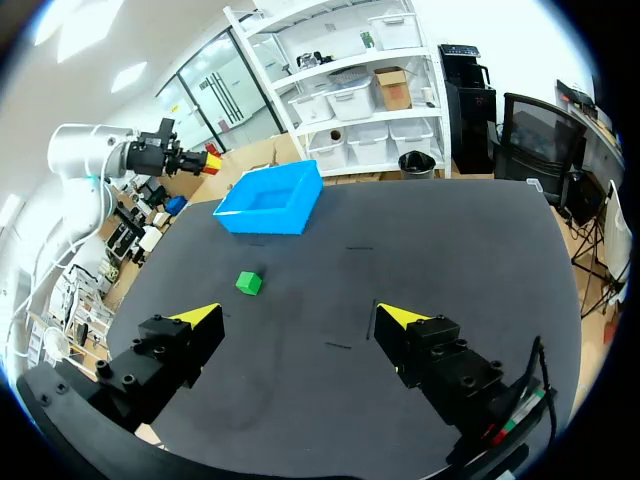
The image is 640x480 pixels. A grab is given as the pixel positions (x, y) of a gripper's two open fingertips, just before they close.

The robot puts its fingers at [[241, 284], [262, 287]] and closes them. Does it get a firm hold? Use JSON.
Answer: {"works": true}

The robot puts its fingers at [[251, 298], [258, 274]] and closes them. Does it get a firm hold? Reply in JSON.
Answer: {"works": true}

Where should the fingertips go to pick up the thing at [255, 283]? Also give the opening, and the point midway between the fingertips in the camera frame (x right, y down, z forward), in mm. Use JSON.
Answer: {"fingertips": [[240, 295], [264, 276]], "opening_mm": 56, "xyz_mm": [-99, 95, 363]}

